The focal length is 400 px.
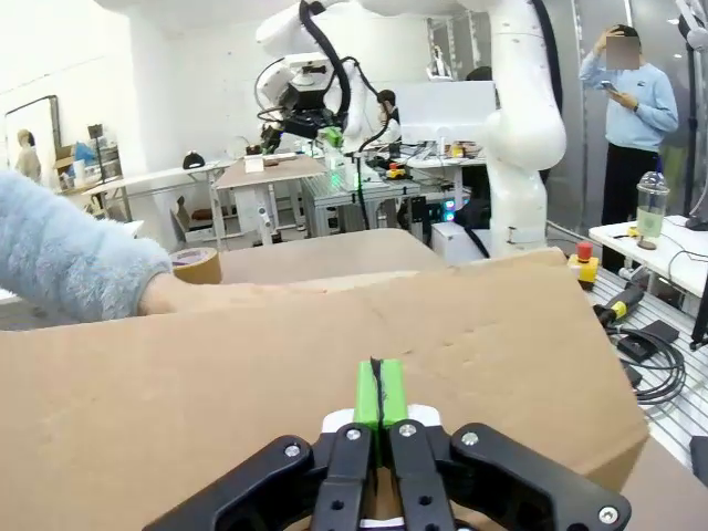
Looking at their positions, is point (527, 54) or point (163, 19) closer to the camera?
point (527, 54)

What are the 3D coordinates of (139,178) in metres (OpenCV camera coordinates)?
(-1.727, -0.748, 2.892)

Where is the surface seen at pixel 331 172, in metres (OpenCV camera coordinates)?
(-0.138, -0.660, 2.627)

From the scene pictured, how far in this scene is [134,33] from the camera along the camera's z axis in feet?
8.925

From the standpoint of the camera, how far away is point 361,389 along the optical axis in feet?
0.425

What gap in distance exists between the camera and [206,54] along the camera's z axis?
3926 millimetres

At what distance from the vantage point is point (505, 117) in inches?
24.44

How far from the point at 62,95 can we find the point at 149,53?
213.9 cm

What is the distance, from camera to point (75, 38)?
12.168 ft

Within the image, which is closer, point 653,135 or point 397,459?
point 397,459

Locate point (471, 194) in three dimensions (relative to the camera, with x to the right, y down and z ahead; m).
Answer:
(0.827, -0.527, 2.646)

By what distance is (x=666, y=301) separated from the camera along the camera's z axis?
0.752m

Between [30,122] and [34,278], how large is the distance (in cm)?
589.1

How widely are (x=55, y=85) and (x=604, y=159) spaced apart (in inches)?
253.22

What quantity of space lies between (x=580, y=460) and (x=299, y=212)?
4.462 metres

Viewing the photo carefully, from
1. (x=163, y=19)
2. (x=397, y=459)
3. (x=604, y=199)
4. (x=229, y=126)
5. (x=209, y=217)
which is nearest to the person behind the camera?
(x=397, y=459)

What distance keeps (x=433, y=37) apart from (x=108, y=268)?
5.610m

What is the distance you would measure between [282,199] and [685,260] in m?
4.191

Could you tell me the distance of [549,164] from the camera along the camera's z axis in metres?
0.608

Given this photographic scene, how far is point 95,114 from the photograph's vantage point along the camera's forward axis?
165.84 inches

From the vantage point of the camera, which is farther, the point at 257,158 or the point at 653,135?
the point at 257,158

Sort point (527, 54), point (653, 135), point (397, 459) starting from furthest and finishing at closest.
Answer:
point (653, 135) > point (527, 54) > point (397, 459)

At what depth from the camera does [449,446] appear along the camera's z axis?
0.100 metres
